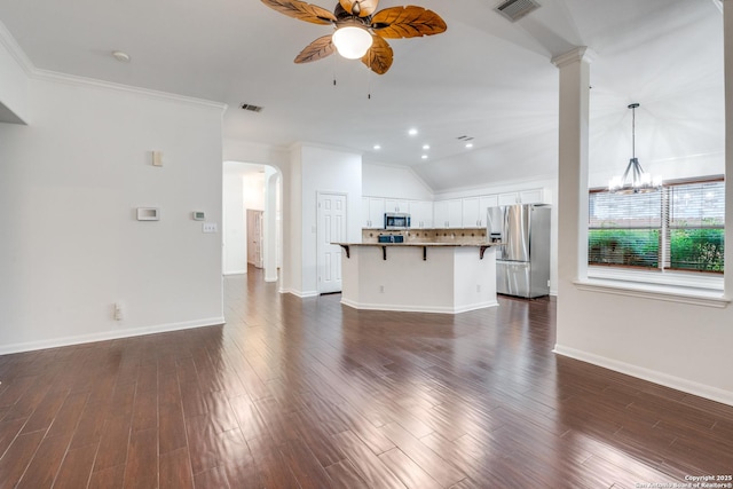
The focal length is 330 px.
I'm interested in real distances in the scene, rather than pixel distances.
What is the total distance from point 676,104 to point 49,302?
793 centimetres

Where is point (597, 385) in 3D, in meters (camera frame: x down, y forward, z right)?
(1.12, 2.64, 1.83)

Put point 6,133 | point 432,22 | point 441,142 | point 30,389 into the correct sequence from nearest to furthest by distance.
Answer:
point 432,22 < point 30,389 < point 6,133 < point 441,142

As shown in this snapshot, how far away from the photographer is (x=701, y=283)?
4918 mm

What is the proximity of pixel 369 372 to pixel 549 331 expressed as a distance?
251 centimetres

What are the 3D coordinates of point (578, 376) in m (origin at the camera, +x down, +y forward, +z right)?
(1.11, 2.81, 1.79)

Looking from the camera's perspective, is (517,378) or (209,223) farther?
(209,223)

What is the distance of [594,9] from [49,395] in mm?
5146

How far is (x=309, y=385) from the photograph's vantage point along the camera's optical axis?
2.66 metres

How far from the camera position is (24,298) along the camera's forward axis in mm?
3467

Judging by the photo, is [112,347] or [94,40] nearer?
[94,40]

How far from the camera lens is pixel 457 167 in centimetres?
778

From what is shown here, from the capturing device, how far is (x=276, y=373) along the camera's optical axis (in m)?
2.88

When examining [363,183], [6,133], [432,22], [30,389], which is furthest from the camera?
[363,183]

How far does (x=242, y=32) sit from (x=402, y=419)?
10.9ft

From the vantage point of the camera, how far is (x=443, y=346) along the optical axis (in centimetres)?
357

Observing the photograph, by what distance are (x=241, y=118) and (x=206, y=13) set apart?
2.45 meters

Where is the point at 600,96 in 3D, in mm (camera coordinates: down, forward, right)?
(-1905, 4301, 3021)

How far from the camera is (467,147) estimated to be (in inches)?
264

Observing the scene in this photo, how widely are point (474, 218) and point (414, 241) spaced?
5.32ft

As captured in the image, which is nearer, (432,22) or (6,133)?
(432,22)

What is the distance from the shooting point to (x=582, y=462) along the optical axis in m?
1.76

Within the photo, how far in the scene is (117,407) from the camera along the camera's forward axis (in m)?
2.36
